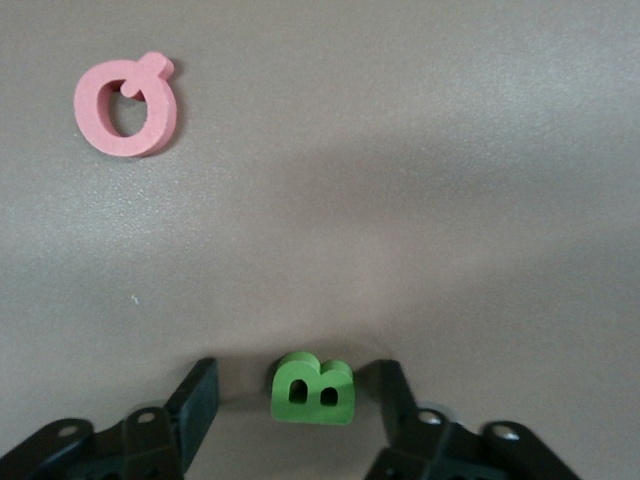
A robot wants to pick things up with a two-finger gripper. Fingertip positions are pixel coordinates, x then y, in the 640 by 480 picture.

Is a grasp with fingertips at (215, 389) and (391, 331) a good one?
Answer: No

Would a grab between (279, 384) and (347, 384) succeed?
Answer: No

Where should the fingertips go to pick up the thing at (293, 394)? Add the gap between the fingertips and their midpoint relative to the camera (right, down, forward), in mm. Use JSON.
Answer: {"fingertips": [[245, 381], [380, 387]], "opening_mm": 53, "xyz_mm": [-4, 55, 151]}

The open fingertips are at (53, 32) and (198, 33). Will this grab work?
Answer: No

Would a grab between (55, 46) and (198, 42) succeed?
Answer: No

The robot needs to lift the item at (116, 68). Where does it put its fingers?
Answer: [[104, 183], [161, 19]]

